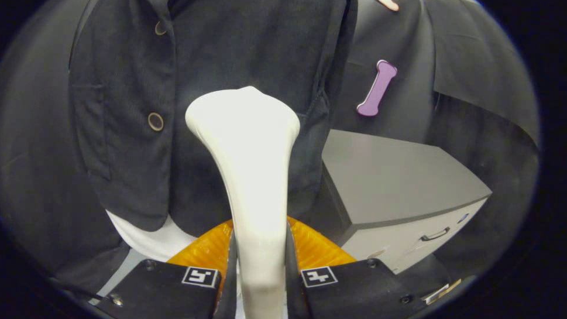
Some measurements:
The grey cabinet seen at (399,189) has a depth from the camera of 10 inches.
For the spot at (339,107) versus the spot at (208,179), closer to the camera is the spot at (208,179).
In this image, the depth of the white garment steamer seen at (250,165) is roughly 5 inches.
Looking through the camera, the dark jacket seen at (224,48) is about 6 inches away.
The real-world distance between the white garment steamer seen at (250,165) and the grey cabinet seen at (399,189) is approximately 10 inches.
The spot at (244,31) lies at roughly 6 inches from the camera.
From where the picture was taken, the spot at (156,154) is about 7 inches away.
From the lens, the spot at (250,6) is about 5 inches away.
